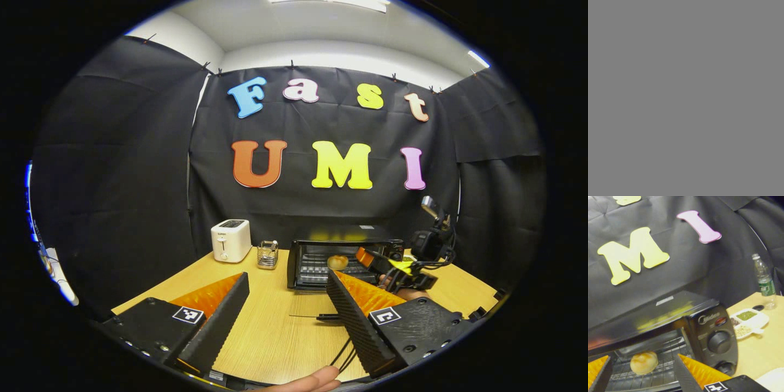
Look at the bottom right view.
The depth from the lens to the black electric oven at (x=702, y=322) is 0.171 m.
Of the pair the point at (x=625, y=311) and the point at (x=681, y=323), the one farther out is the point at (x=625, y=311).
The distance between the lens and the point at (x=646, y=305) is 0.631 m.
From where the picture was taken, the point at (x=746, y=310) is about 0.480 m away.
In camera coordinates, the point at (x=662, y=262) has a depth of 0.654 m.
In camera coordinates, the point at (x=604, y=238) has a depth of 0.588 m.
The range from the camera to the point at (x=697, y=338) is 0.173 m.
